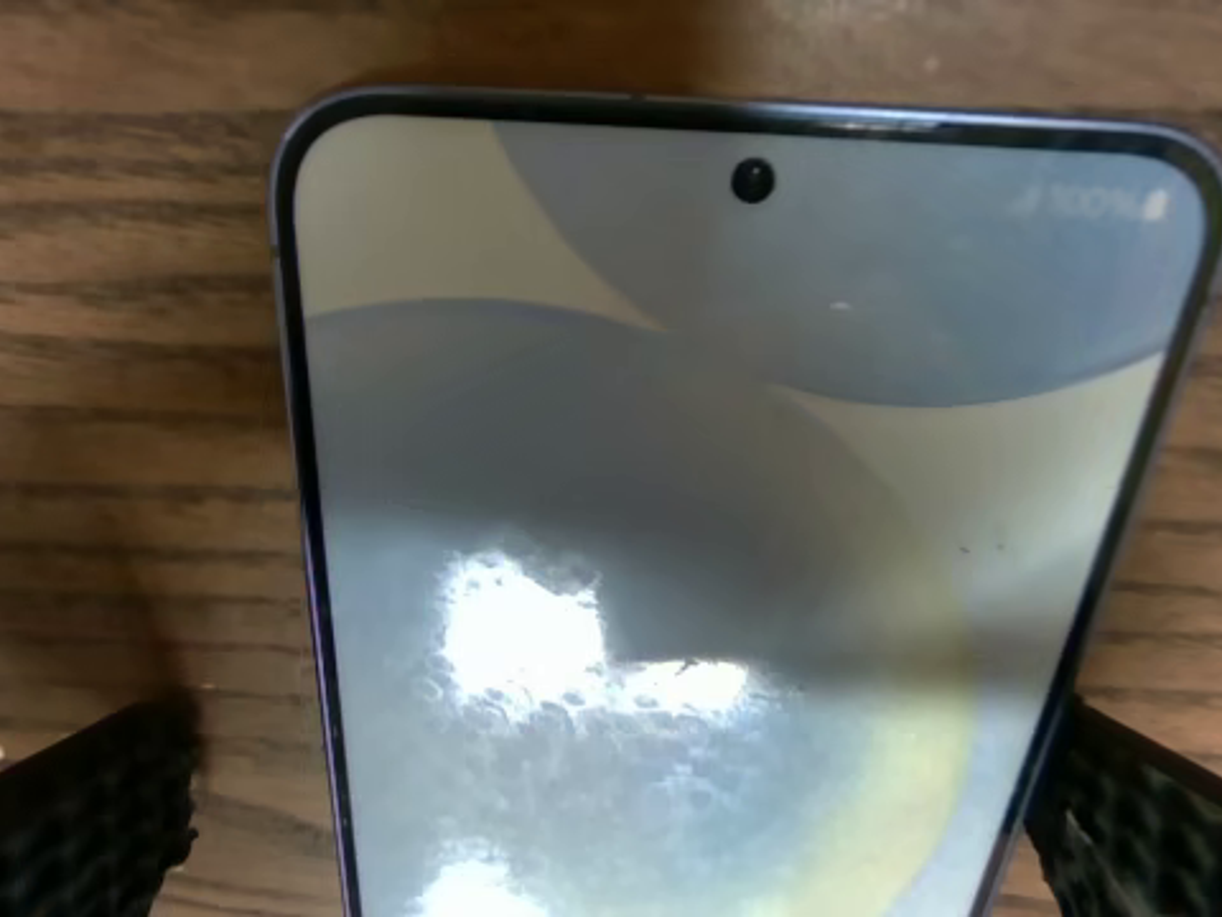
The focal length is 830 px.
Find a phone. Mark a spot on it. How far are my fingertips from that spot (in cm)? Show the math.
Where the fingertips would meet: pixel (579, 752), depth ≈ 9.5 cm
Phone: pixel (734, 357), depth ≈ 6.7 cm
Ahead = object depth - fingertip depth = 6.7 - 9.5 = -2.8 cm
Right of the fingertips ≈ 1.3 cm
Down from the fingertips ≈ -4.2 cm
Straight-line distance = √(ahead² + right² + down²) = √((-2.8)² + 1.3² + (-4.2)²) = 5.2 cm
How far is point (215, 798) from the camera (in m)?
0.100
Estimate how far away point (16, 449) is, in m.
0.081
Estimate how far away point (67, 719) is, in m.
0.096
